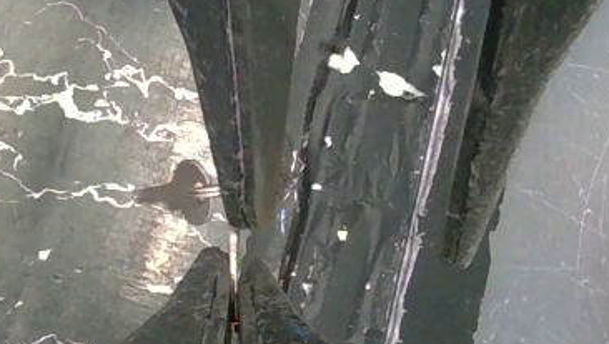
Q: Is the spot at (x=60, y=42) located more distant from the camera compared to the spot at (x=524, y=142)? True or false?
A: False.
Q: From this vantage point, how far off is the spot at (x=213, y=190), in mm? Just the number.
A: 369
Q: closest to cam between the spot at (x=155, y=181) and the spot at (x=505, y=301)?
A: spot at (x=155, y=181)
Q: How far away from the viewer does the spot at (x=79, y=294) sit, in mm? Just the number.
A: 339
